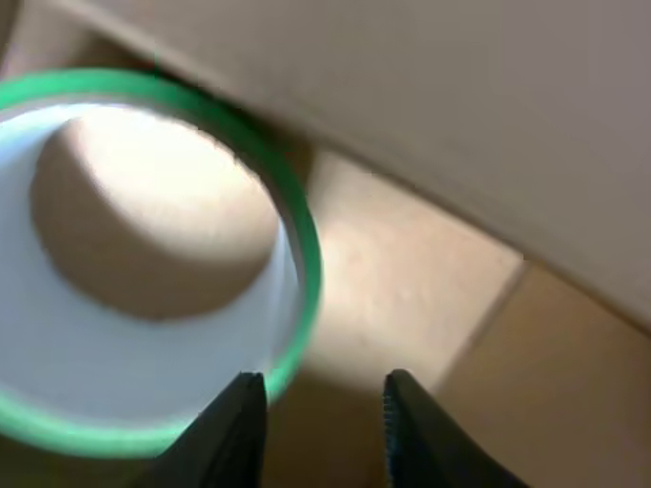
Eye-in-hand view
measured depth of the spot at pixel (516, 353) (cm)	16.2
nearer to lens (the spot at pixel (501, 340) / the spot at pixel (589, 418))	spot at pixel (589, 418)
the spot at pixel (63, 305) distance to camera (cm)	13.7
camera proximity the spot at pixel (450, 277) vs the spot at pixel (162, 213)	spot at pixel (162, 213)
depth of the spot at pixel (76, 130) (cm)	12.9
